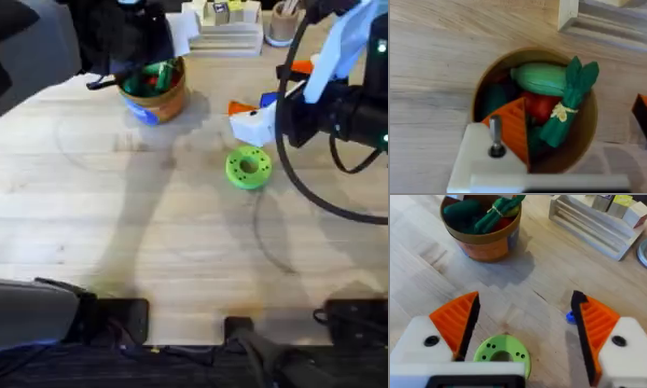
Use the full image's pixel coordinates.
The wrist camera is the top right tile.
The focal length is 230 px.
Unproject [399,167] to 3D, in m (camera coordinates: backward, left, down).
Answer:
(-0.285, 0.147, 0.087)

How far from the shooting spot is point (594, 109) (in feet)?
0.818

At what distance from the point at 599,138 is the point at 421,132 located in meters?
0.261

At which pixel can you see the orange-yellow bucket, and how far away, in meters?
(586, 130), 0.254 meters

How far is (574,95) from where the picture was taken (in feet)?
0.770

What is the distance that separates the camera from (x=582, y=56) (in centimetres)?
36.6

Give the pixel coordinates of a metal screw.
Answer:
(496, 135)

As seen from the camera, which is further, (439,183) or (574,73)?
(439,183)

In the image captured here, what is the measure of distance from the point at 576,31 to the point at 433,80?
227mm

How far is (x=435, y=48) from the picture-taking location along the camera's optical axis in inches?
12.33

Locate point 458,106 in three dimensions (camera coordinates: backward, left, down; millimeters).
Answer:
(-311, 81, 14)

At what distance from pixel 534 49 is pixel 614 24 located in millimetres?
189

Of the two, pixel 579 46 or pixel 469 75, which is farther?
pixel 579 46

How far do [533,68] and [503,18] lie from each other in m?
0.124

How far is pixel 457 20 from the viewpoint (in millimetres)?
325

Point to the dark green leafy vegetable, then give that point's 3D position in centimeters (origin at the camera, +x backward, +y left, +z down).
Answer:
[567,102], at (-23.6, -5.2, 0.6)

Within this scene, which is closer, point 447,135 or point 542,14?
point 447,135

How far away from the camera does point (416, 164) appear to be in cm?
29.0

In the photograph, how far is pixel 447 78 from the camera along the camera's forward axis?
312 millimetres

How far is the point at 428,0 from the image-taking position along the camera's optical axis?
0.319 metres
